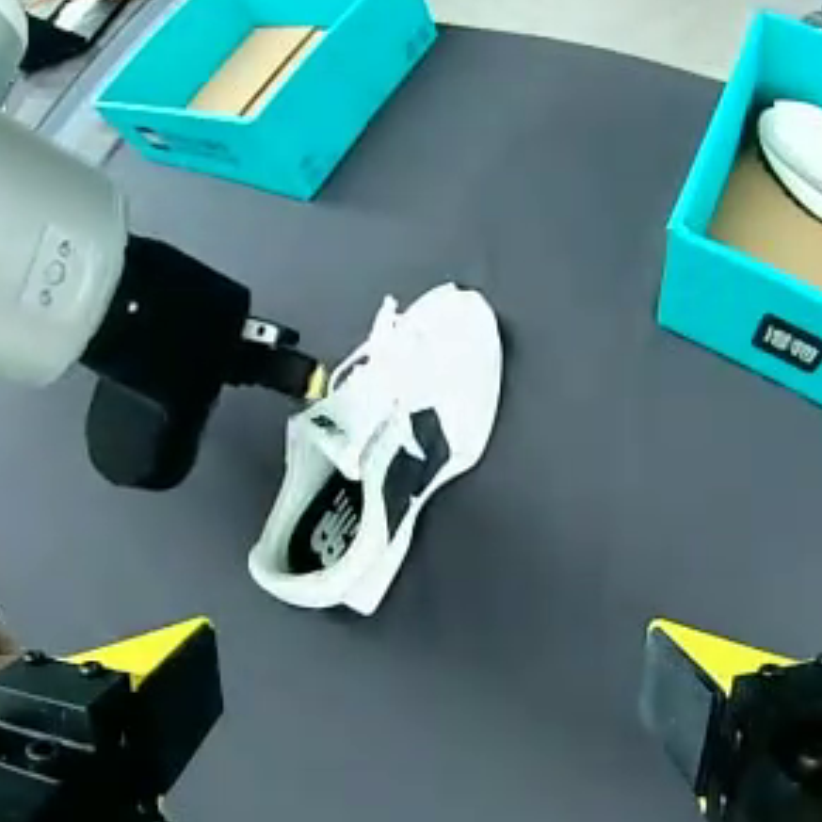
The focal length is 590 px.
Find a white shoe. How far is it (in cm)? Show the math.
Location: (405, 419)
Edge pixels: (277, 594), (481, 300)
Size in pixels = sqrt((481 - 277)^2 + (594 - 300)^2) = 358 px
Real size ≈ 28.1 cm
Depth = focal length * real size / size in pixels = 590 * 28.1 / 358 = 46.3 cm
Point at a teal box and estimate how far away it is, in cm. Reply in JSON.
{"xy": [362, 1], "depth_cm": 52.9}
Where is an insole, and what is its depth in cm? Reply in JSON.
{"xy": [329, 523], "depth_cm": 46.6}
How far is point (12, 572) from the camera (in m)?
0.62
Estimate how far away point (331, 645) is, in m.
0.48
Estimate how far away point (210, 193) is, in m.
0.69
